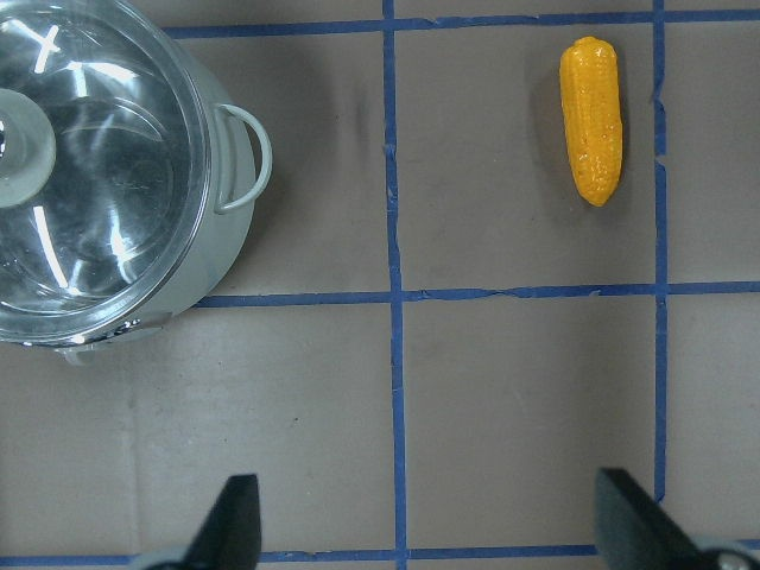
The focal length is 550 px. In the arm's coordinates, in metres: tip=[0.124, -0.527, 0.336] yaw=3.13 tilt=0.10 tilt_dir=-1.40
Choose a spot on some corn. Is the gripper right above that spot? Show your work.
Corn: at (591, 119)
Going straight down, the gripper lands at: (404, 352)
Error right in the picture ≈ 0.155 m
Error up in the picture ≈ 0.194 m
Picture right, in the arm's axes = (cos(yaw), sin(yaw)) = (cos(3.13), sin(3.13)) = (-1.000, 0.012)
Picture up, in the arm's axes = (-sin(yaw), cos(yaw)) = (-0.012, -1.000)
Move = error right · picture right + error up · picture up = 0.155 · (-1.000, 0.012) + 0.194 · (-0.012, -1.000) = (-0.157, -0.192) m
New position = tip + move = (0.124, -0.527) + (-0.157, -0.192) = (-0.033, -0.719) m
Length of the move = √((-0.157)² + (-0.192)²) = 0.248 m
Lined up (within 0.02 m)? 0.248 ≥ 0.02, so no
